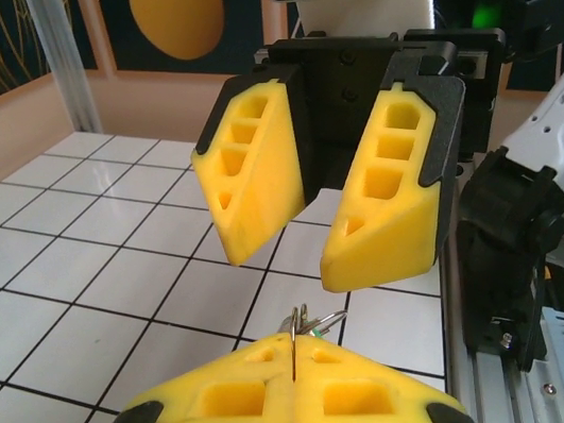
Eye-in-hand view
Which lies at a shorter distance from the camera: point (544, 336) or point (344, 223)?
Point (344, 223).
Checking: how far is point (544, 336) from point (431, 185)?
Approx. 39.4cm.
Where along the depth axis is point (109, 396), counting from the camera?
Approx. 38.2cm.
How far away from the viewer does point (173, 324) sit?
Approx. 44.6cm.
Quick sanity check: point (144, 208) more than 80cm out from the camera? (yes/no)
No.
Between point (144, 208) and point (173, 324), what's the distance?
Approx. 22.9cm.
